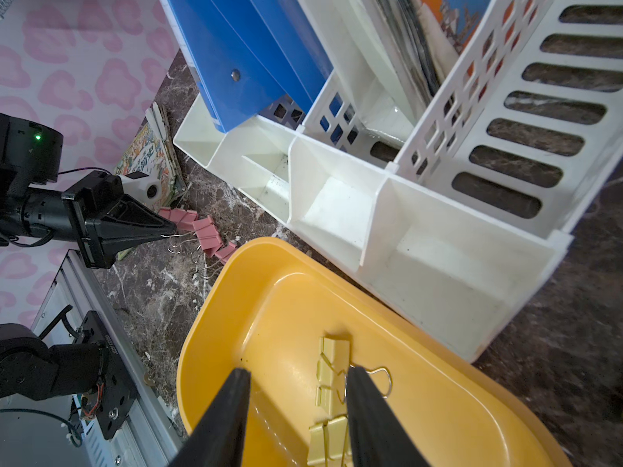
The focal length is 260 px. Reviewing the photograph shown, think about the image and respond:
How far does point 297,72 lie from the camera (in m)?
0.195

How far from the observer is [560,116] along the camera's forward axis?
0.205m

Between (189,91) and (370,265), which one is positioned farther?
(189,91)

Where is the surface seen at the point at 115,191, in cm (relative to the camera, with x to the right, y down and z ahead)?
(-22.5, -4.5, 28.5)

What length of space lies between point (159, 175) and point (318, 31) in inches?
14.98

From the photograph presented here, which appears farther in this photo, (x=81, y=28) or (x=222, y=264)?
(x=81, y=28)

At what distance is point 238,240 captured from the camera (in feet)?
1.061

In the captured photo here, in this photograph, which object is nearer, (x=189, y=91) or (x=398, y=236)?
(x=398, y=236)

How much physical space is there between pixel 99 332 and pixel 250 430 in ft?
1.095

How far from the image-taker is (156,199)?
343 millimetres

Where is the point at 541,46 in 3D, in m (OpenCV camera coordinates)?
(0.181, -0.139, 0.221)

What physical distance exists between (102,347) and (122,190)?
24.1cm

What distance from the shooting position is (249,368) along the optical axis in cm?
26.4

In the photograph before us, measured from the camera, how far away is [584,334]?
171 mm

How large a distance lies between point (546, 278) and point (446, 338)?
0.099 m

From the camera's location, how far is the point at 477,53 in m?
0.166

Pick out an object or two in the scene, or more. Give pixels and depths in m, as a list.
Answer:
- yellow binder clips (330, 355): 0.220 m

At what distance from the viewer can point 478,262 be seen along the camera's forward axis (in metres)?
0.203
